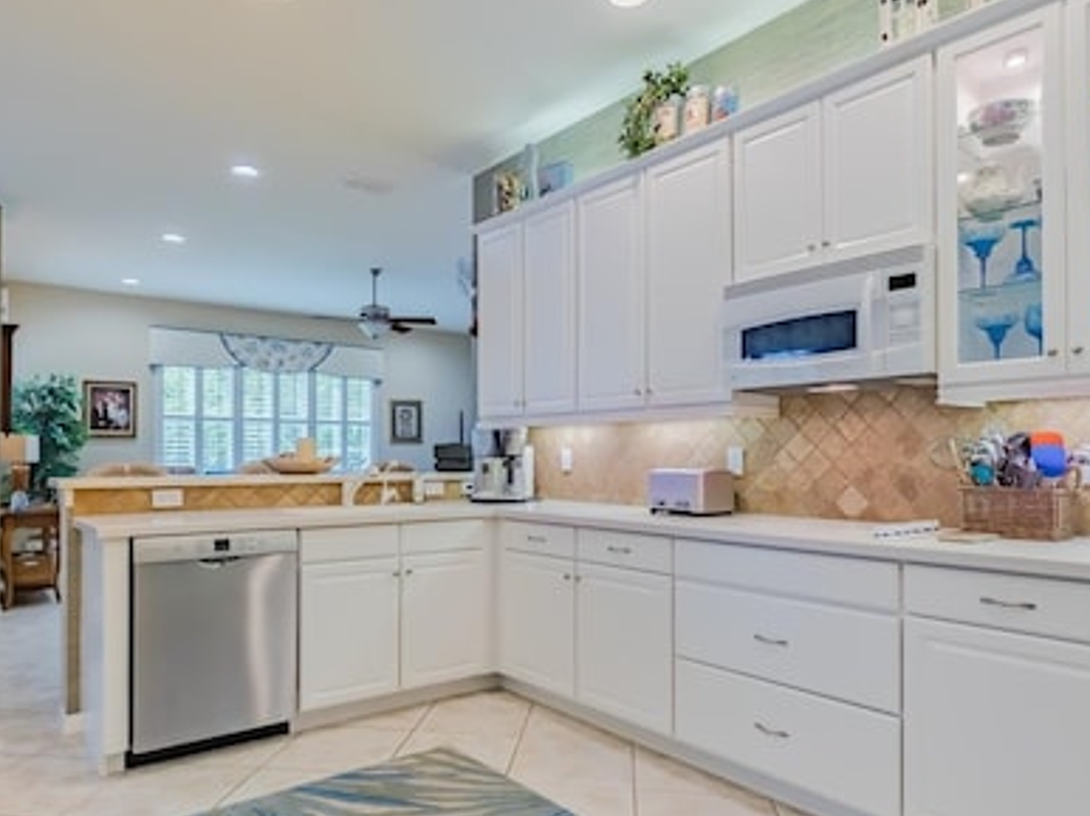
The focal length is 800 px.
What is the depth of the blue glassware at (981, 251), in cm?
241.8
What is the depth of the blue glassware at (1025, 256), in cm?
233.4
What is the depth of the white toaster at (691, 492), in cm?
332.2
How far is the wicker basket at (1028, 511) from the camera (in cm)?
233.6
